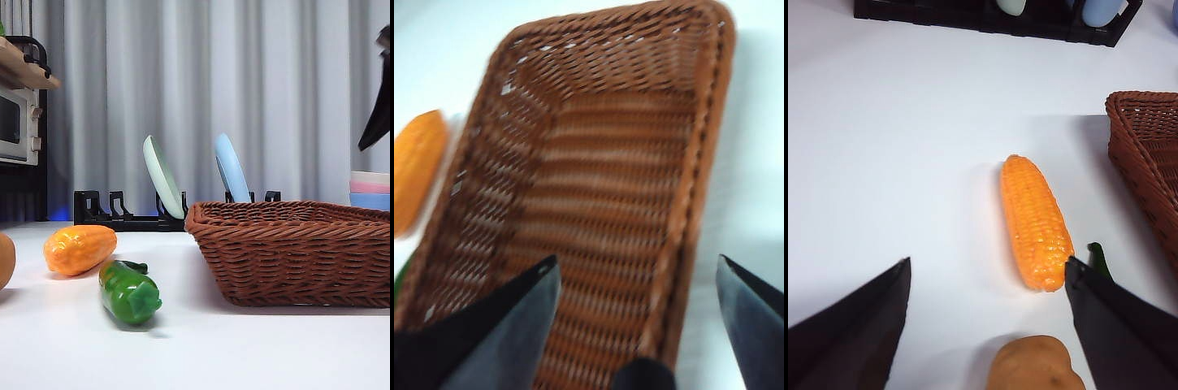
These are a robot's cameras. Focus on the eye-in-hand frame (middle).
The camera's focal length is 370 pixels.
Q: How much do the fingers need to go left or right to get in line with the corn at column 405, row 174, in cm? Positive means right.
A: -20.7
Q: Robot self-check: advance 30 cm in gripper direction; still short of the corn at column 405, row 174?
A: nope
